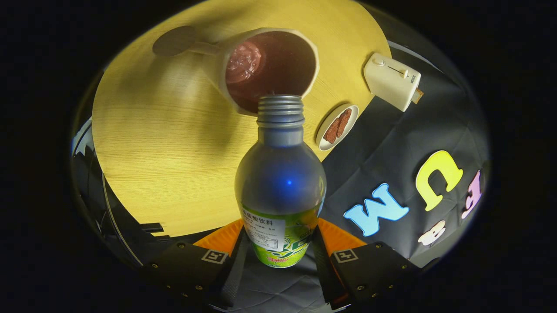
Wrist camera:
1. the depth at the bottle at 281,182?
Roughly 7.5 cm.
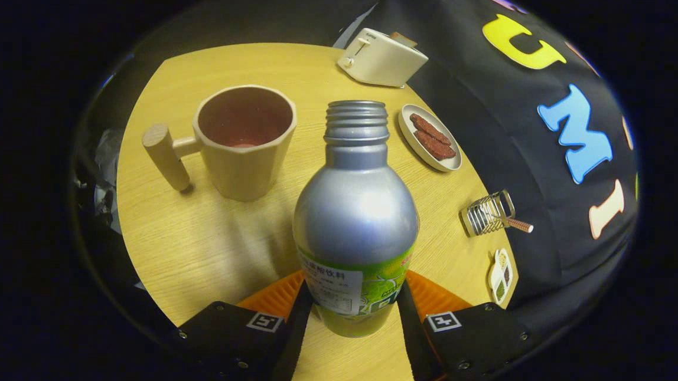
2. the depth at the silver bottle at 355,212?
Roughly 7.4 cm.
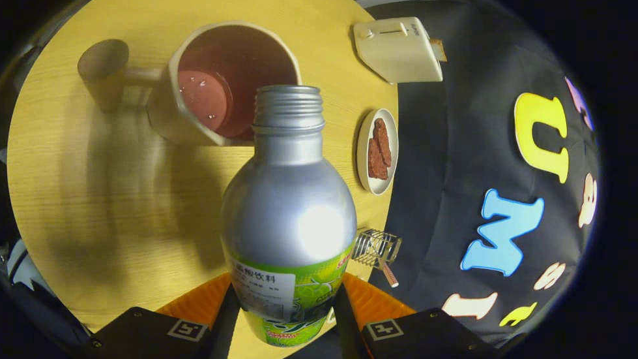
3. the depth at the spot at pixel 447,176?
Roughly 60.4 cm.
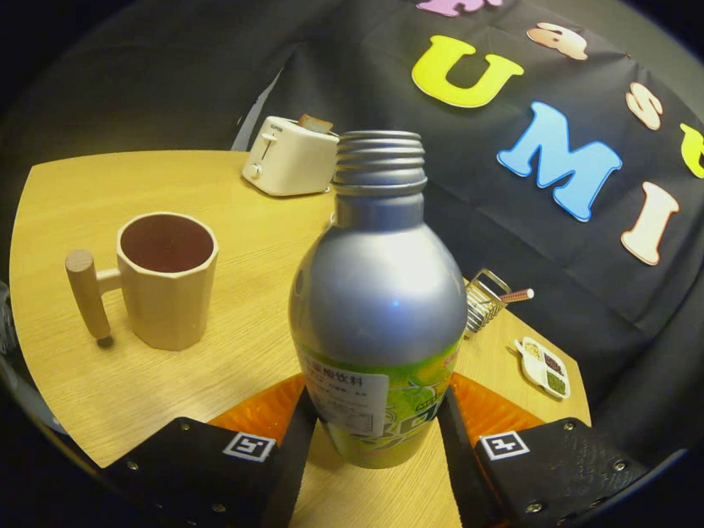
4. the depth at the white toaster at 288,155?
Roughly 49.1 cm.
